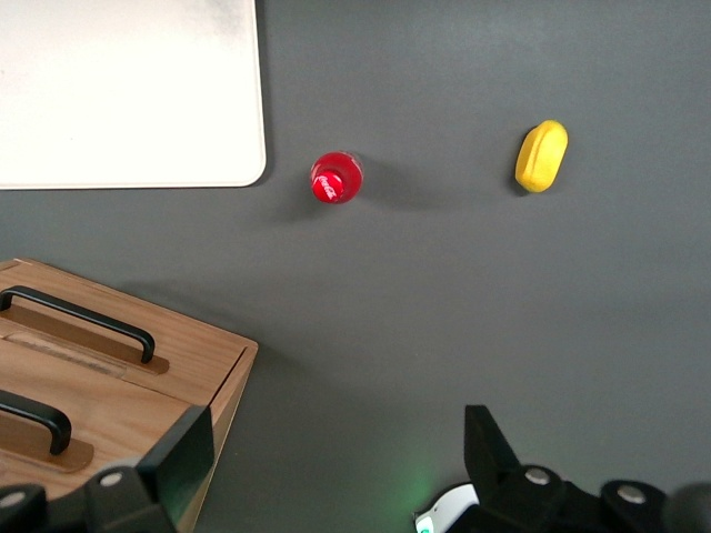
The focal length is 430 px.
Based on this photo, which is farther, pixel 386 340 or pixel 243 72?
pixel 386 340

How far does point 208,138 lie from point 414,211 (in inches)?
10.59

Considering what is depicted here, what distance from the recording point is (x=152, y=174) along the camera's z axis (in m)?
0.530

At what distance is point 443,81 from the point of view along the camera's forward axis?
499mm

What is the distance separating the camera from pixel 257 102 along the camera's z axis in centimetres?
50.4

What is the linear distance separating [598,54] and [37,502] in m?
0.604

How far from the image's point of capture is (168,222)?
0.550 meters

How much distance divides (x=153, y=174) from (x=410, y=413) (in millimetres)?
478

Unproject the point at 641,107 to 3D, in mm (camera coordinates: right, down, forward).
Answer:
(336, -191, 506)

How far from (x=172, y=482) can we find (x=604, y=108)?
1.894 feet

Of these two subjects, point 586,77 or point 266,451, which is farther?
point 266,451

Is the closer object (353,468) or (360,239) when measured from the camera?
(360,239)

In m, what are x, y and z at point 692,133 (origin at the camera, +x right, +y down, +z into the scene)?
(0.403, -0.162, 0.515)

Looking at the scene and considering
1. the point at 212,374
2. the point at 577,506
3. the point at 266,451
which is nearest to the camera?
the point at 577,506

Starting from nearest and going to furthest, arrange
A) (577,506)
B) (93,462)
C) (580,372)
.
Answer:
(577,506), (93,462), (580,372)

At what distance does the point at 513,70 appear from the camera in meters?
0.495

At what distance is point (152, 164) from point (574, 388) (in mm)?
650

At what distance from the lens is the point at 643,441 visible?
0.643 meters

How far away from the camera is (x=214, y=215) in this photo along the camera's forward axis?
54.7 cm

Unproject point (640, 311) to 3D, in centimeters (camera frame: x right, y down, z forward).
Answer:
(38.3, 6.1, 58.1)

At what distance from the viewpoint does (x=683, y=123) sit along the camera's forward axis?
512 mm

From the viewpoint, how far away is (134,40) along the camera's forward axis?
0.488 meters

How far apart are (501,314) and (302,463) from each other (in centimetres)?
37.5
